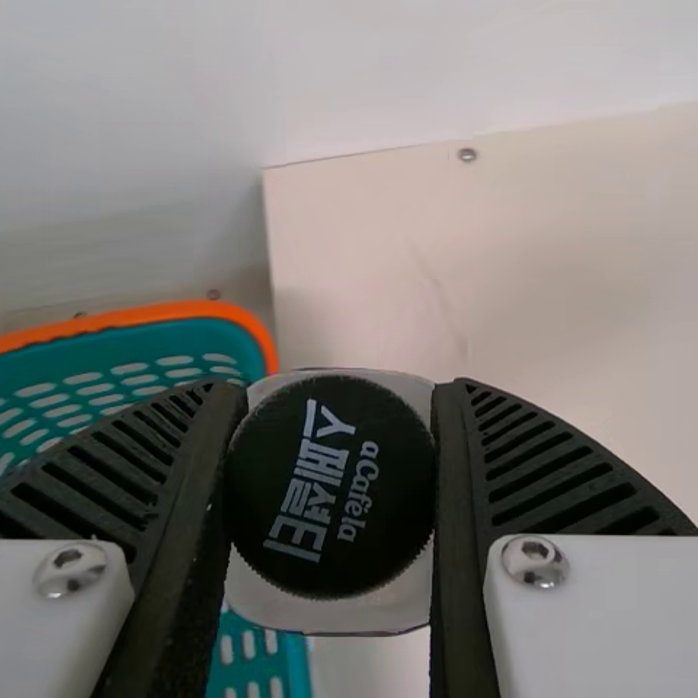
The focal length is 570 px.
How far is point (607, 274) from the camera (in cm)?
41.4
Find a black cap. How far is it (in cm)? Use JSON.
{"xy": [329, 466], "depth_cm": 9.7}
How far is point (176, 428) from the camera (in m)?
0.104
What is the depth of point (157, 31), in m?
0.350
